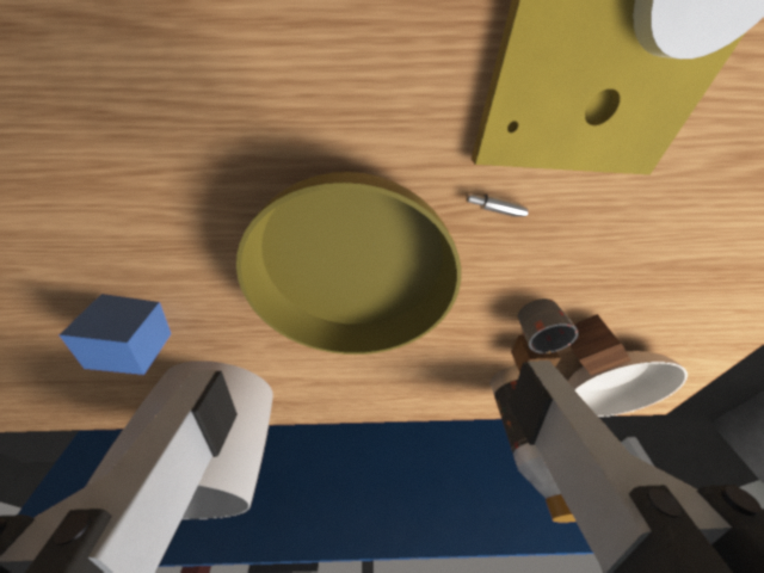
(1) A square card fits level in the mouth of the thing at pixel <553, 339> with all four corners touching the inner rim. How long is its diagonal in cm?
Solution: Roughly 3 centimetres
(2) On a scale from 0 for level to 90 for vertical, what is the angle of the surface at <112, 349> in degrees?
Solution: Roughly 0 degrees
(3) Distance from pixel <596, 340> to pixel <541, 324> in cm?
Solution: Roughly 6 centimetres
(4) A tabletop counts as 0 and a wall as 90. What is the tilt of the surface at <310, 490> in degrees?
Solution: Roughly 90 degrees
